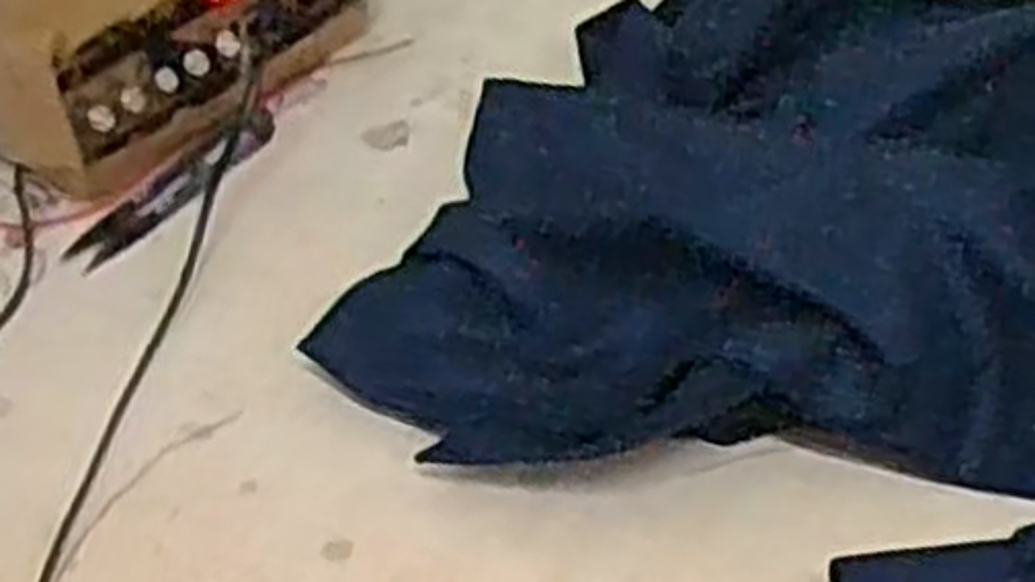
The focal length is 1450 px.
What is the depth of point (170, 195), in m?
0.63
